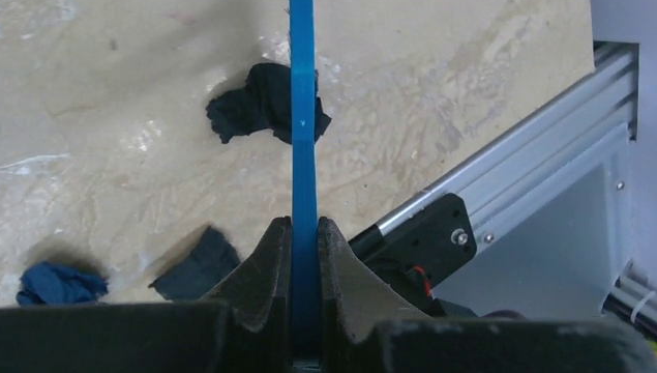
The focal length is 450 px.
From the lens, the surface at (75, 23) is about twenty centimetres away.
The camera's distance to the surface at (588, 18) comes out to thirty-five centimetres.
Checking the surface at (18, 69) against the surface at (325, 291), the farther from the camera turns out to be the surface at (18, 69).
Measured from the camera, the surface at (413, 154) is thirty-three centimetres away.
